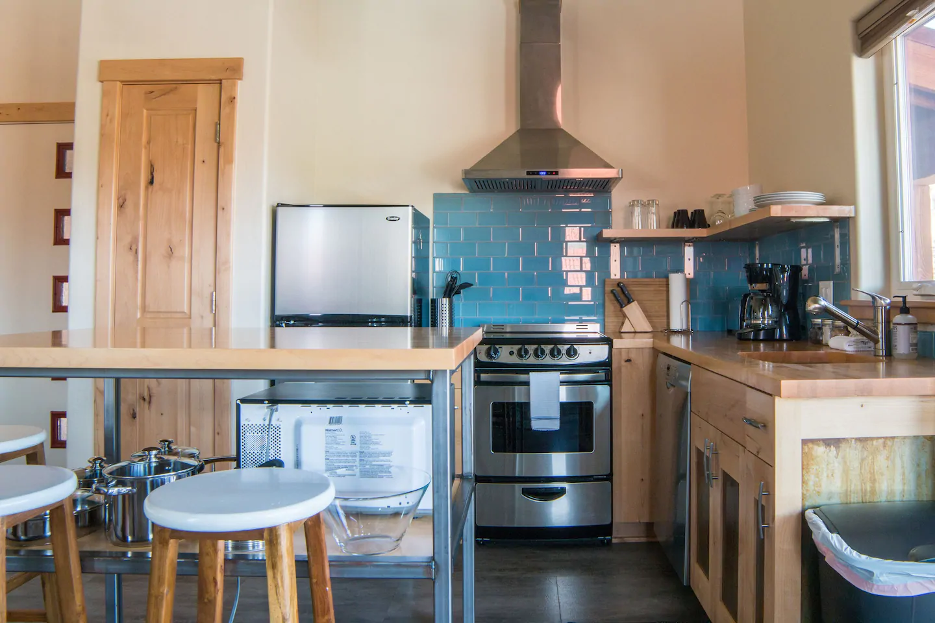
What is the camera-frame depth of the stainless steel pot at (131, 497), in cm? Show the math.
Edge pixels: (177, 455), (114, 543)
Real size parallel to the image plane: about 24.5 cm
Size in the image = sqrt((177 - 114)^2 + (543 - 455)^2) = 108 px
Focal length: about 610 px
Distance = focal length * real size / size in the image = 610 * 24.5 / 108 = 138.4 cm
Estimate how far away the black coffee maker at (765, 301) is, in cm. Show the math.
Edge pixels: (769, 263), (769, 340)
Real size parallel to the image plane: about 32.8 cm
Size in the image = 340 - 263 = 77 px
Distance = focal length * real size / size in the image = 610 * 32.8 / 77 = 259.8 cm
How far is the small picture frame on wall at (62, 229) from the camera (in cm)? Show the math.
Edge pixels: (62, 208), (61, 245)
Real size parallel to the image plane: about 21.6 cm
Size in the image = sqrt((62 - 61)^2 + (245 - 208)^2) = 37 px
Distance = focal length * real size / size in the image = 610 * 21.6 / 37 = 356.1 cm
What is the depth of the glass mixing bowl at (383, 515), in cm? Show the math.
Edge pixels: (324, 510), (416, 510)
Real size parallel to the image plane: about 19.7 cm
Size in the image = 416 - 324 = 92 px
Distance = focal length * real size / size in the image = 610 * 19.7 / 92 = 130.6 cm
